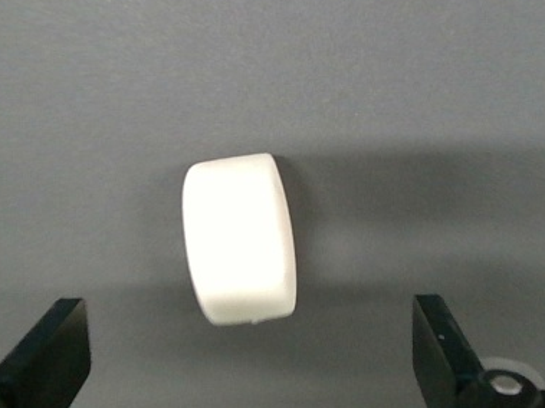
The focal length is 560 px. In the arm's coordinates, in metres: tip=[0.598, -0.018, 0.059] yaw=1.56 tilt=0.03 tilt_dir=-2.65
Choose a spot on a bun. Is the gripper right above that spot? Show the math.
Bun: at (239, 237)
Where the gripper would land: (259, 294)
Gap right in the picture ≈ -0.007 m
Gap up in the picture ≈ 0.020 m
Picture right, in the arm's axes = (cos(yaw), sin(yaw)) = (cos(1.56), sin(1.56)) = (0.011, 1.000)
Picture up, in the arm's axes = (-sin(yaw), cos(yaw)) = (-1.000, 0.011)
Move = gap right × picture right + gap up × picture up = -0.007 × (0.011, 1.000) + 0.020 × (-1.000, 0.011) = (-0.020, -0.007) m
New position = tip + move = (0.598, -0.018) + (-0.020, -0.007) = (0.578, -0.025) m
Distance to move = √((-0.020)² + (-0.007)²) = 0.021 m
Lined up (within 0.02 m)? 0.021 ≥ 0.02, so no
